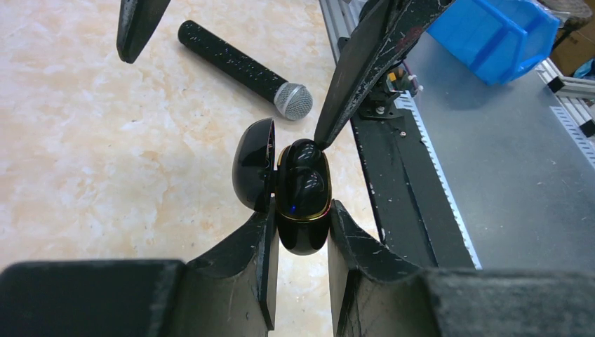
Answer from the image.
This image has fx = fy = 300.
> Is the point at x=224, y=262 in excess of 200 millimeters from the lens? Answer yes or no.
No.
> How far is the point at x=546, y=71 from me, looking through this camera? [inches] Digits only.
28.1
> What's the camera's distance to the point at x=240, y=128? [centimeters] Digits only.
41.8
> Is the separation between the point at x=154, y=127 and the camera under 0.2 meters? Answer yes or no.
No.
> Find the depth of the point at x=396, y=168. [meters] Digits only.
0.444
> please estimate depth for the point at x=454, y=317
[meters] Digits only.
0.030
